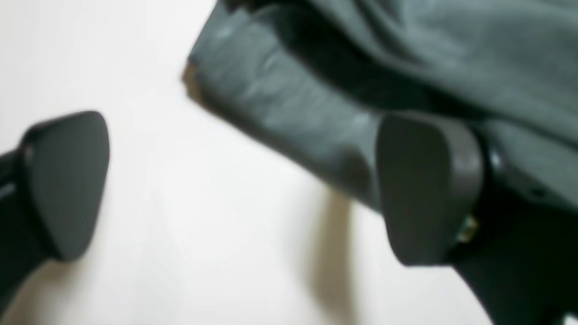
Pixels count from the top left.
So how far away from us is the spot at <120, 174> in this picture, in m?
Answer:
I'd say 0.138 m.
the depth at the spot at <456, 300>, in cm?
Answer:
Somewhere near 14.5 cm.
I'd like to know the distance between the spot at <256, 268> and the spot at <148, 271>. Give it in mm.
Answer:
43 mm or so.
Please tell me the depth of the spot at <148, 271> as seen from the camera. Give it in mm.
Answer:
Close to 139 mm.
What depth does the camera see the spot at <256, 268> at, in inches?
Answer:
Depth: 5.6 in.
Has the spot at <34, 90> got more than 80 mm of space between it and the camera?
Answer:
yes
